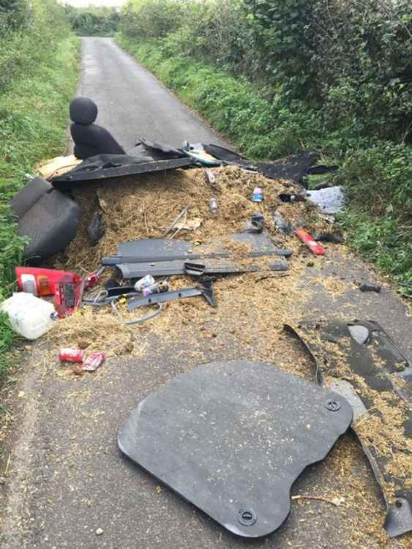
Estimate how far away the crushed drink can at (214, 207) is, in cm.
541.8
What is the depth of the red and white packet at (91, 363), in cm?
338.5
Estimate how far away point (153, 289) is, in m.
4.227
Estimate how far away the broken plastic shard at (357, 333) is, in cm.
368.8
